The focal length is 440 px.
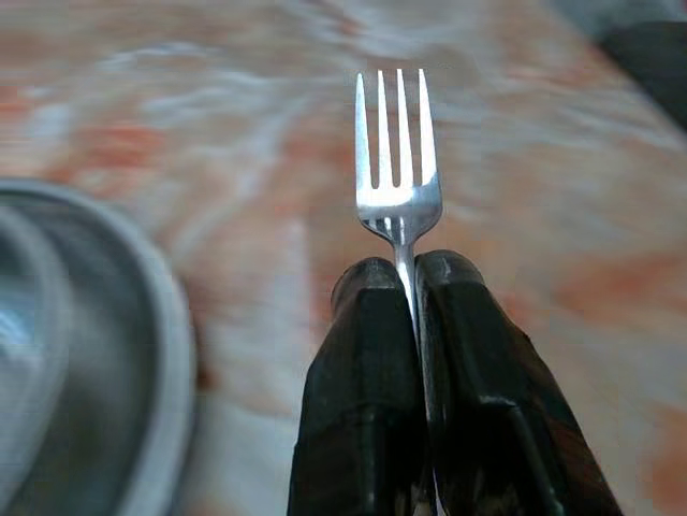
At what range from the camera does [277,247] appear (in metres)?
0.21

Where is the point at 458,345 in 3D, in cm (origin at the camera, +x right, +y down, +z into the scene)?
(1.7, 1.3, 6.4)

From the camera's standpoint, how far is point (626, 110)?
0.951 ft

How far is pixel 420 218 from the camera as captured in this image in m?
0.12

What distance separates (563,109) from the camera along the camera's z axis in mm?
287

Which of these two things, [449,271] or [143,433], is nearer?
[449,271]

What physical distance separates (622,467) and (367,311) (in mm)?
140

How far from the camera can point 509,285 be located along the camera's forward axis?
0.20m

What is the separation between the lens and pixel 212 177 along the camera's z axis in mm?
232

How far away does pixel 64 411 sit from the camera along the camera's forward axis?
0.369ft

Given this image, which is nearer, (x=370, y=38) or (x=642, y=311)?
(x=642, y=311)

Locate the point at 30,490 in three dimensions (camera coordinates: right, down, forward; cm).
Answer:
(-7.5, 5.6, 10.2)

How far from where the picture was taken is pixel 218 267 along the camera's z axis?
0.648ft

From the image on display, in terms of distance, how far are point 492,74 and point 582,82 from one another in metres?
0.07

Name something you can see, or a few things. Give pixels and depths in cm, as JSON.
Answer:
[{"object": "silver fork", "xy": [399, 204], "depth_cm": 11.8}]

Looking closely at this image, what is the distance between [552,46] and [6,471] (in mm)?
404

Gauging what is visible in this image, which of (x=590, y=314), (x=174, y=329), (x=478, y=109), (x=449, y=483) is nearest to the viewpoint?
(x=449, y=483)

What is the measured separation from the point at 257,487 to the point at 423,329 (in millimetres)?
102
